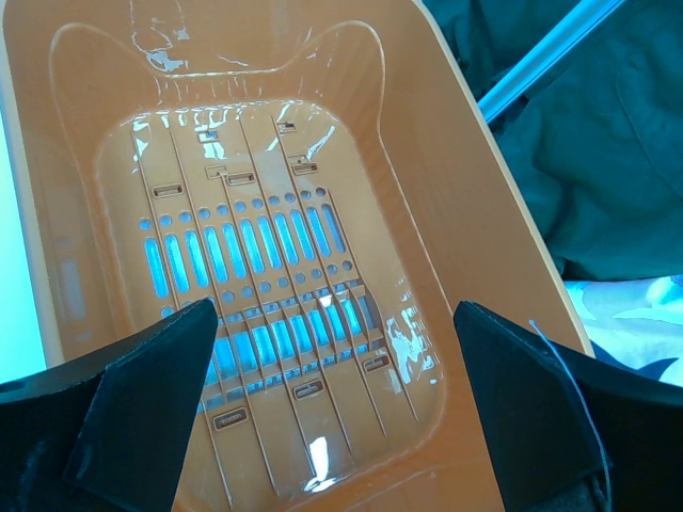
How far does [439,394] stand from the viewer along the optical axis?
373mm

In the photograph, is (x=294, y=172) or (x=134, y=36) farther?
(x=294, y=172)

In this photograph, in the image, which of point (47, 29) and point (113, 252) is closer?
point (47, 29)

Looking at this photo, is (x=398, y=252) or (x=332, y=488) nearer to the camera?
(x=332, y=488)

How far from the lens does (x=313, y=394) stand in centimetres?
33.8

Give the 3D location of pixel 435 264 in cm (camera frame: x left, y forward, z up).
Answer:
(-8.1, 36.5, -0.4)

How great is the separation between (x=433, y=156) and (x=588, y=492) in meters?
0.291

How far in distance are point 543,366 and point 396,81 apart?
31.4cm

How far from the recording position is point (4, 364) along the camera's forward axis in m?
0.284

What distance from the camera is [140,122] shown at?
359mm

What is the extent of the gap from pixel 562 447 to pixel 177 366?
9.6 centimetres

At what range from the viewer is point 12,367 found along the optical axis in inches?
11.21

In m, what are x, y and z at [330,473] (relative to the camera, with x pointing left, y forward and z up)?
(0.010, 0.322, -0.166)

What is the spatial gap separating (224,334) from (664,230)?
0.393 meters

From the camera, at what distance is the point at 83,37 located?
0.272m

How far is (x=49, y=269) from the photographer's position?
185 mm

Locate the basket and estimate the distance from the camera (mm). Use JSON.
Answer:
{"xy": [470, 212], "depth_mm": 313}

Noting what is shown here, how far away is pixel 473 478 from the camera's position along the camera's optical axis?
267mm
